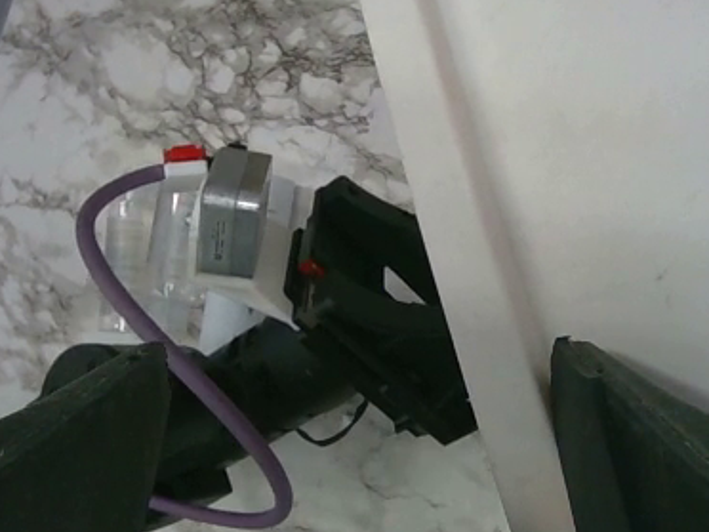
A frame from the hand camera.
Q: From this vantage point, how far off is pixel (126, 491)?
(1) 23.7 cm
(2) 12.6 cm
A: 2
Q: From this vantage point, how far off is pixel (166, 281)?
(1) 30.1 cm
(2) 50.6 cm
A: 2
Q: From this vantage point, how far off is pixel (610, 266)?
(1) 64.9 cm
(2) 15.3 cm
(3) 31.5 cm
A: 2
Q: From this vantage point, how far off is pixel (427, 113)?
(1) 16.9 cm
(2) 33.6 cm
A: 1
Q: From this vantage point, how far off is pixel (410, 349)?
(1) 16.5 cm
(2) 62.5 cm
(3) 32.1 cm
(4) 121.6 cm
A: 3
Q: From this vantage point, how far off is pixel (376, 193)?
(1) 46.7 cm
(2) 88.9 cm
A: 1
